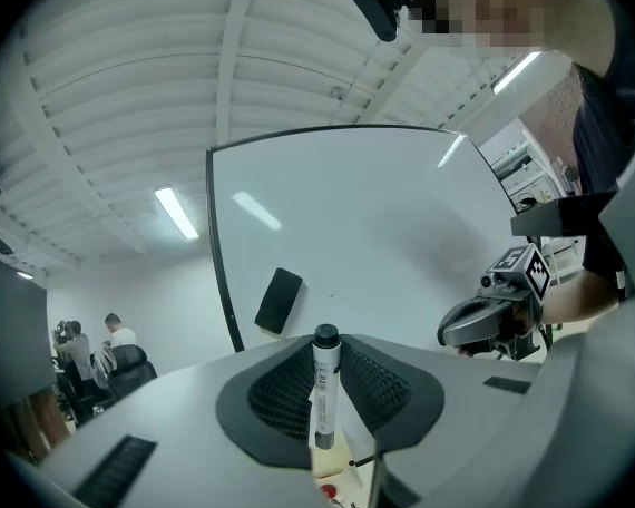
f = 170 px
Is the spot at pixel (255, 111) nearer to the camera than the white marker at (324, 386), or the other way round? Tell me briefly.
Looks like the white marker at (324, 386).

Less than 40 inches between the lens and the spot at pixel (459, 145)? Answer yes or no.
yes

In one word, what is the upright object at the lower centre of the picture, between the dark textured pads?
Marker

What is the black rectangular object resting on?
It is resting on the whiteboard.

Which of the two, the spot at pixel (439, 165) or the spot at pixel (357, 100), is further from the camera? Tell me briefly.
Farther: the spot at pixel (357, 100)

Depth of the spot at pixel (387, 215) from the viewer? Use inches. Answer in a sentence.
It's about 15.3 inches away.

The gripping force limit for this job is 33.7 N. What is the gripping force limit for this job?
The gripping force limit is 33.7 N.

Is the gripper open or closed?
The gripper is closed around something it is holding.

